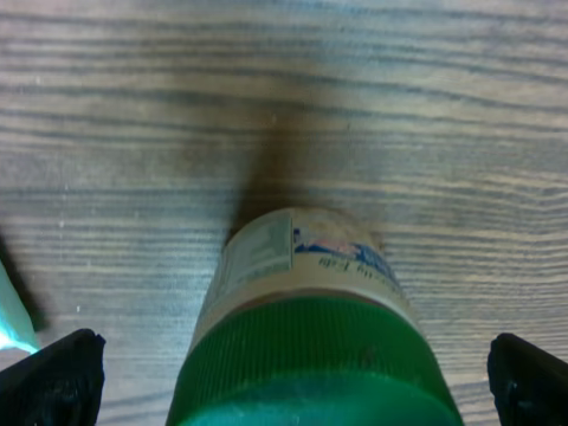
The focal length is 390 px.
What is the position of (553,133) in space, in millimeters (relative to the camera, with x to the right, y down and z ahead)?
(98, -29, 134)

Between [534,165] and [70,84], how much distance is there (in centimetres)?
16.6

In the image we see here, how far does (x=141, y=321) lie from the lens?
16.2cm

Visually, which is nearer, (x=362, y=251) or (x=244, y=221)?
(x=362, y=251)

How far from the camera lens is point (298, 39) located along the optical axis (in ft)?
0.41

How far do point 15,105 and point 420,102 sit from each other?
136mm

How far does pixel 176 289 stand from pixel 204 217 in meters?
0.03

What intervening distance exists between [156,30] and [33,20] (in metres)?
0.04

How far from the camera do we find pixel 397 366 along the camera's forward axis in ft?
0.23

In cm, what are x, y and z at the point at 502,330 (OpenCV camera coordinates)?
(9.7, 5.2, 16.5)

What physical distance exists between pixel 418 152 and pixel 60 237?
0.14 m

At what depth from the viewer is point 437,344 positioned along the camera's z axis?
16.7cm

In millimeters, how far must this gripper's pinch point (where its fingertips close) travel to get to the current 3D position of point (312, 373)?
27

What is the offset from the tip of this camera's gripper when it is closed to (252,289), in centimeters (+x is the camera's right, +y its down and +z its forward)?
(-1.3, -1.6, -0.1)

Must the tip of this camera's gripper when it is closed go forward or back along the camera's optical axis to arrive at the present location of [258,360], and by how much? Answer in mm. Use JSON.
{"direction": "back", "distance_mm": 22}

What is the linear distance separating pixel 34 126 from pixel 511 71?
16.4 cm

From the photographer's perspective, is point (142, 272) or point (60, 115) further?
point (142, 272)

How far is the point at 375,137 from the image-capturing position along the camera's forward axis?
13.5cm

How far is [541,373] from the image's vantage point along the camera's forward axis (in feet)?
0.24

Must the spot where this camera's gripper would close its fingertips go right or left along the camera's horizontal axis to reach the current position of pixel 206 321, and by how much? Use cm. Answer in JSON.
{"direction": "left", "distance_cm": 2.4}

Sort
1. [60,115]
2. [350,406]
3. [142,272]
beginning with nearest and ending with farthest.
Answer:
[350,406], [60,115], [142,272]

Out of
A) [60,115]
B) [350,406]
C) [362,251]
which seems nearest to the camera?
[350,406]

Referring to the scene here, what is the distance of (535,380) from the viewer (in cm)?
7.4

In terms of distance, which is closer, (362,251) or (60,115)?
(362,251)

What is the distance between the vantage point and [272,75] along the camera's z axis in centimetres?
12.7

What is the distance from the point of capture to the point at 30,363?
0.251ft

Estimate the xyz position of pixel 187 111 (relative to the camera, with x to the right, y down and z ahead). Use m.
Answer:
(-0.032, -0.034, 0.132)
